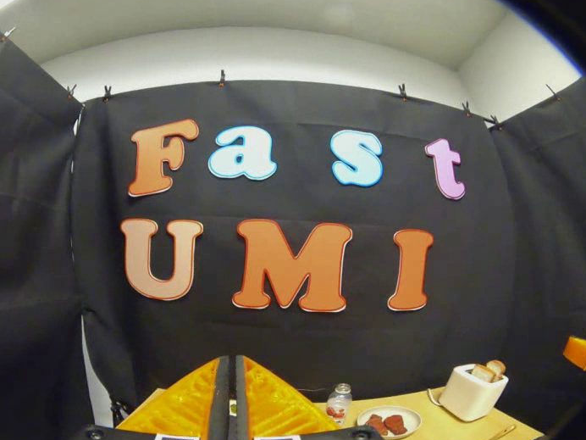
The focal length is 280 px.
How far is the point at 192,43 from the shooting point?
1.038 m

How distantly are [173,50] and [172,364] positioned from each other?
5.334ft

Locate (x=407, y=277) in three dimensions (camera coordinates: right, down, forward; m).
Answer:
(0.410, 0.212, 0.869)

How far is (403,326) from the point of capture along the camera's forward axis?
83.7cm

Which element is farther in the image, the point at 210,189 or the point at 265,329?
the point at 210,189

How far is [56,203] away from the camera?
2.457 feet

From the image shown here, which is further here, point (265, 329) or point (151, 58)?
point (151, 58)

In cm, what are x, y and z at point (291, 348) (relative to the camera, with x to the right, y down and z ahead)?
(1.5, 47.1, 79.9)

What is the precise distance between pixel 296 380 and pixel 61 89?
1.639m

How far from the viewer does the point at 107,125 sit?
0.922 meters

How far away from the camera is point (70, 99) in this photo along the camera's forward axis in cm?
80.7

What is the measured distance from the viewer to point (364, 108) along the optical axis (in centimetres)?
100.7

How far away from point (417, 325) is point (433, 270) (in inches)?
8.94

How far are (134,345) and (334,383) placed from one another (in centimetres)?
80.4

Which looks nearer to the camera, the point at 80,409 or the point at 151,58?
the point at 80,409

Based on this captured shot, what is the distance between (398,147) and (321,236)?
0.516 meters

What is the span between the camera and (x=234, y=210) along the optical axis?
873 mm

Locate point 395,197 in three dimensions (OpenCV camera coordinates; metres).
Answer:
(0.373, -0.093, 0.926)

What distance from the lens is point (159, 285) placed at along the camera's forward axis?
828 millimetres

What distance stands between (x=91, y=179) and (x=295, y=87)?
0.940 meters

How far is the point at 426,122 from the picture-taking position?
3.358 ft
